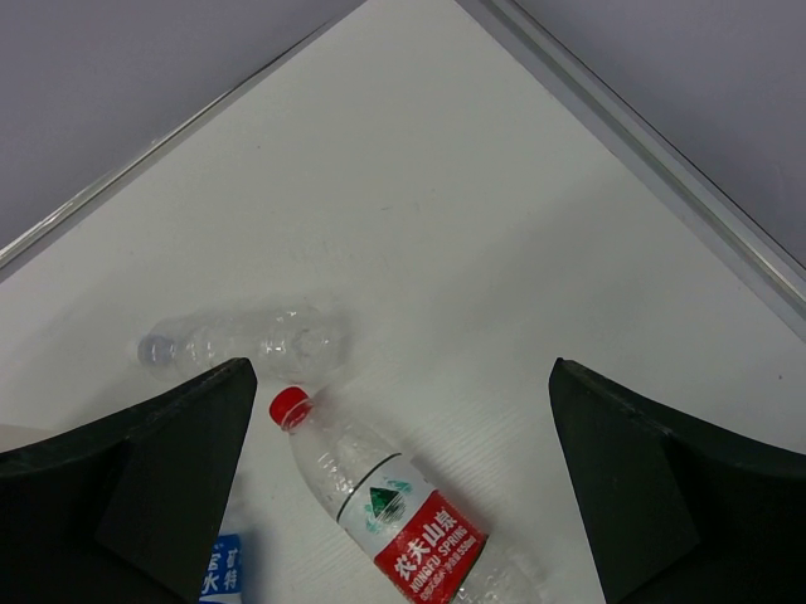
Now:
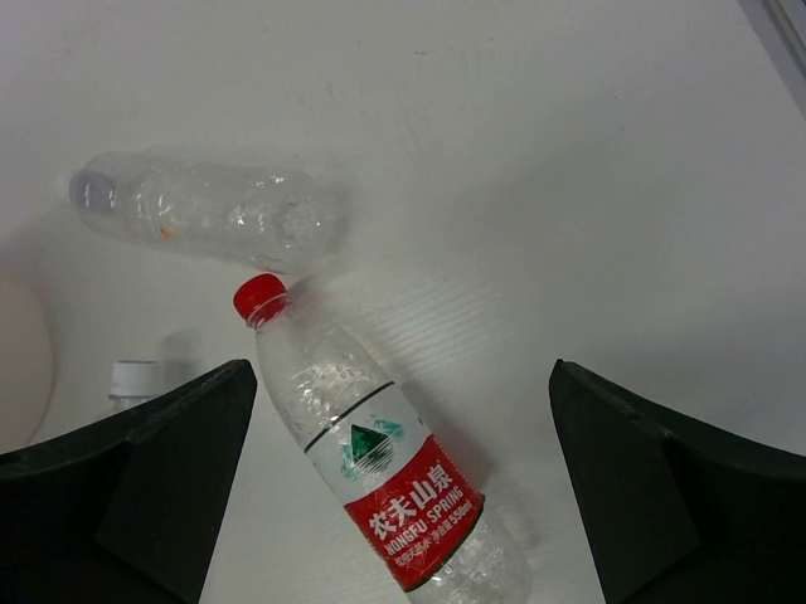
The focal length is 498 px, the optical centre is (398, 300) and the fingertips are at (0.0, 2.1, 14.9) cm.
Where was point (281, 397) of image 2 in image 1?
[313, 477]
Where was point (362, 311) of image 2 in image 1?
[371, 406]
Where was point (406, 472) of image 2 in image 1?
[417, 518]
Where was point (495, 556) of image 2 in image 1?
[502, 581]
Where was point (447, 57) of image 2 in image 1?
[405, 208]
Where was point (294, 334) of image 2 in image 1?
[320, 432]
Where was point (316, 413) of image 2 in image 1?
[343, 487]
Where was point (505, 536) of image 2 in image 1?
[511, 566]
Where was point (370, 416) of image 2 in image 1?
[383, 478]
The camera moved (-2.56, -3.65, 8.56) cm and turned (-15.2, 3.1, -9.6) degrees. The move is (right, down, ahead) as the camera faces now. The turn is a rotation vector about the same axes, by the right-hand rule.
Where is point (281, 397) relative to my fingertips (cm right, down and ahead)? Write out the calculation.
Same point in image 1: (313, 477)
Lens distortion: small
Without the rotation = (313, 477) rotated by (15.2, -3.1, 9.6) degrees = (274, 322)
Shift in y = 322 - 397 = -75 px
Pixels from centre = 322 - 300 = 22 px
Depth = (focal length · move down - pixels from centre · move ahead) / shift = (498 · (-3.65) - 22 · 8.56) / (-75) = (-1817.7 - 188.32) / (-75) = -2006.02 / (-75) = 26.7 cm
Right of the camera = (x - centre x) · depth / focal length = (281 - 398) · 26.7 / 498 = -6.3 cm
Down from the camera = (y - centre y) · depth / focal length = (397 - 300) · 26.7 / 498 = 5.2 cm
Offset = (right, down, depth) - fingertips = (-6.3, 5.2, 26.7) - (0.0, 2.1, 14.9) = (-6.3, 3.1, 11.8) cm
Is that point where the fingertips would close? no
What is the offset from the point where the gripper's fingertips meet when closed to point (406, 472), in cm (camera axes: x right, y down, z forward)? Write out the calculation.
Same point in image 1: (417, 518)
Lens distortion: small
Without the rotation = (417, 518) rotated by (15.2, -3.1, 9.6) degrees = (366, 373)
Shift in y = 373 - 472 = -99 px
Pixels from centre = 373 - 300 = 73 px
Depth = (focal length · move down - pixels from centre · move ahead) / shift = (498 · (-3.65) - 73 · 8.56) / (-99) = (-1817.7 - 624.88) / (-99) = -2442.58 / (-99) = 24.7 cm
Right of the camera = (x - centre x) · depth / focal length = (406 - 398) · 24.7 / 498 = 0.4 cm
Down from the camera = (y - centre y) · depth / focal length = (472 - 300) · 24.7 / 498 = 8.5 cm
Offset = (right, down, depth) - fingertips = (0.4, 8.5, 24.7) - (0.0, 2.1, 14.9) = (0.4, 6.4, 9.8) cm
Is that point where the fingertips would close? no
